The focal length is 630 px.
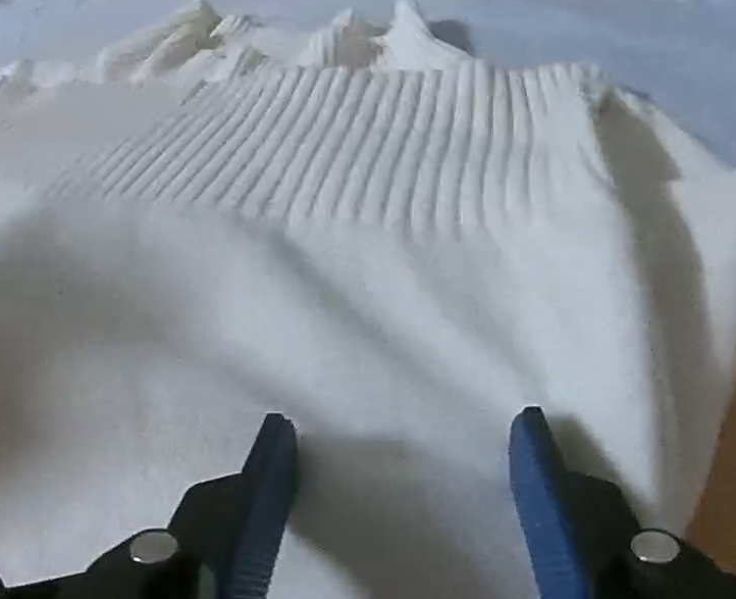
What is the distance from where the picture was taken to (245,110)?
0.732 ft

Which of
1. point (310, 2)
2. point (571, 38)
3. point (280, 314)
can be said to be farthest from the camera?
point (310, 2)

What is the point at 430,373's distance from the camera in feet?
0.44

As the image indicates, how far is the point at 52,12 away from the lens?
367 millimetres

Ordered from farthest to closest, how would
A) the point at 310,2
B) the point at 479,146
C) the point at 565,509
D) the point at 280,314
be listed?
the point at 310,2 → the point at 479,146 → the point at 280,314 → the point at 565,509

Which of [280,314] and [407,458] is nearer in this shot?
[407,458]

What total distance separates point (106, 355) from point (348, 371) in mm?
64

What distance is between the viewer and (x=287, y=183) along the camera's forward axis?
7.22 inches

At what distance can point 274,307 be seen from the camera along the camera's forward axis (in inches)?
5.85

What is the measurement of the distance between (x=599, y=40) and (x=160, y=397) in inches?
8.35

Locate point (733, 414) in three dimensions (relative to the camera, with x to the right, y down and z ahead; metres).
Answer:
(0.086, 0.028, 0.129)

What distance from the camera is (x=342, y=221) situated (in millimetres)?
166

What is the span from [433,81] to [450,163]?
0.05 m

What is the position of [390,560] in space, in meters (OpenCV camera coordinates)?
(0.004, 0.050, 0.113)

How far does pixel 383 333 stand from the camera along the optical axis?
14.2cm

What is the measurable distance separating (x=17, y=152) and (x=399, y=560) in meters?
0.22

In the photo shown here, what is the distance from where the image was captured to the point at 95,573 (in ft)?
0.23

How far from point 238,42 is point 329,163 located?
12.3cm

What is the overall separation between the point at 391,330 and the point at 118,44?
23.3 cm

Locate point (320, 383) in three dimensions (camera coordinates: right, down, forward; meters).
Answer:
(-0.010, 0.018, 0.135)

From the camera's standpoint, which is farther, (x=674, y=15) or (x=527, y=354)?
(x=674, y=15)

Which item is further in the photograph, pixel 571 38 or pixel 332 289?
pixel 571 38

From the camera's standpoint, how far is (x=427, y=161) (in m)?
0.18
